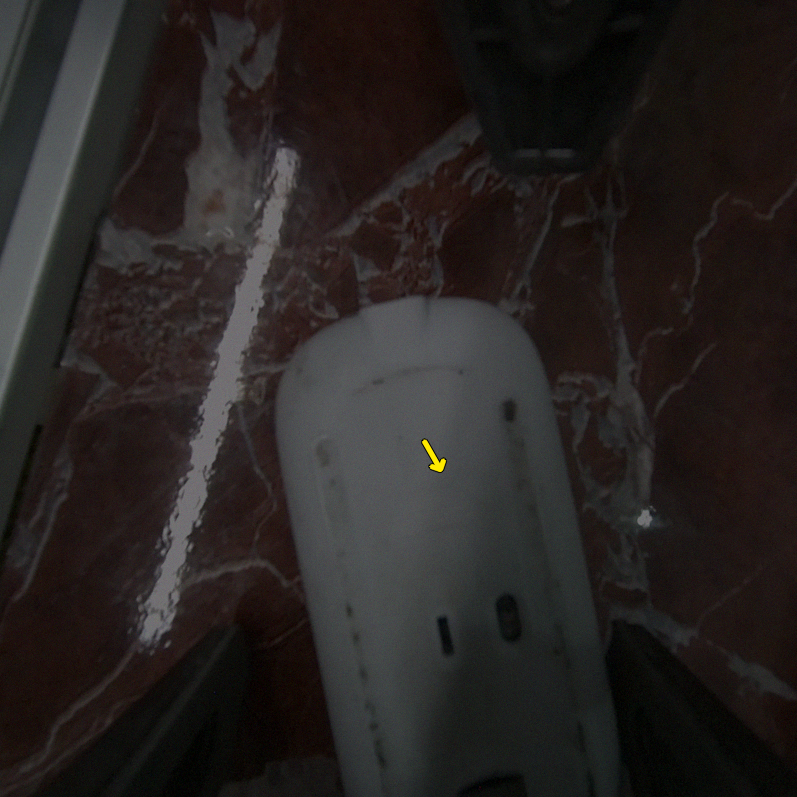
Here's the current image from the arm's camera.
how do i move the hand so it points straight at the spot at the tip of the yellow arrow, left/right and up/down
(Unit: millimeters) 2 mm to the right; 42 mm up.
